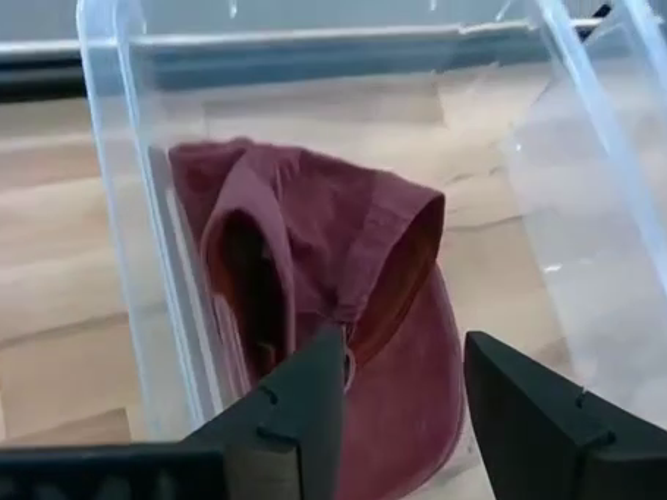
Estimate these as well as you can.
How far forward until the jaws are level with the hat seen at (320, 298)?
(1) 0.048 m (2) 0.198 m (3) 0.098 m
3
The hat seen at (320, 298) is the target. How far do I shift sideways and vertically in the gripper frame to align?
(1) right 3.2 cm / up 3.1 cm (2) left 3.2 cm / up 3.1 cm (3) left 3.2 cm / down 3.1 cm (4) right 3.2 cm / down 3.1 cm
3
